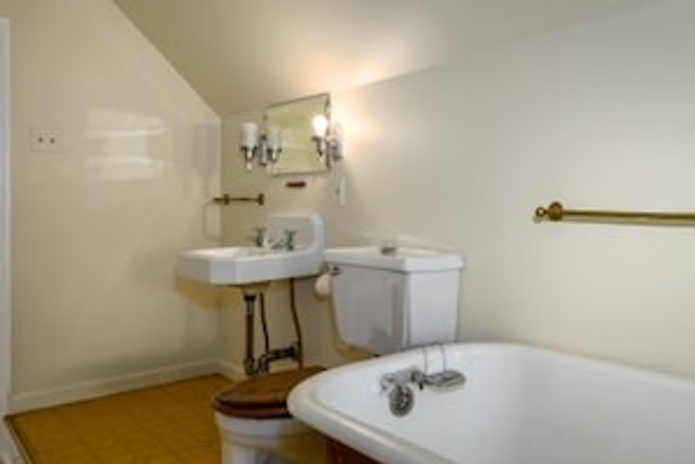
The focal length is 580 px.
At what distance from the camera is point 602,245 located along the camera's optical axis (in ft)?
5.12

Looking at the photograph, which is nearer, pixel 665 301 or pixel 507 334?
pixel 665 301

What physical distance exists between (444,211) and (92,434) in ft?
6.12

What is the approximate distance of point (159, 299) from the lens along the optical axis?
11.5ft

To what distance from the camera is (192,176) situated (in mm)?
3583

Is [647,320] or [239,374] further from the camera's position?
[239,374]

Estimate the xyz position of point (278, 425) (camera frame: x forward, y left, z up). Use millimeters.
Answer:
(1766, 169, -557)

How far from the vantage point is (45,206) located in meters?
3.19

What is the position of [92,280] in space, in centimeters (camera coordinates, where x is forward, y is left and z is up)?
(332, 123, -24)

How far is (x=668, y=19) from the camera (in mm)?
1363

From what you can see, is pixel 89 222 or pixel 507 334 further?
pixel 89 222

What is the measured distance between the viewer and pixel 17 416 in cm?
311

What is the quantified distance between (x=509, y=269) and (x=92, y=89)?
2.41 meters

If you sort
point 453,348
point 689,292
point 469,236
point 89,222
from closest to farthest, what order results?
point 689,292, point 453,348, point 469,236, point 89,222

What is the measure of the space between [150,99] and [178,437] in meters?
1.77

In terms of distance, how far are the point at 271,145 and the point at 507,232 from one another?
1.43 meters

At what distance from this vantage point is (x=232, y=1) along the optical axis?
259cm

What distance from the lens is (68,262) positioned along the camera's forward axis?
128 inches

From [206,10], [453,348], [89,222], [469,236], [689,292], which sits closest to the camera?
[689,292]

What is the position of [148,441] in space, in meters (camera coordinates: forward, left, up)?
(2.74, 0.79, -0.89)

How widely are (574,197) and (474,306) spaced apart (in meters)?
0.56

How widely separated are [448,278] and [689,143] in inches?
36.5

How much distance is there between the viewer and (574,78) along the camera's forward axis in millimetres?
1611
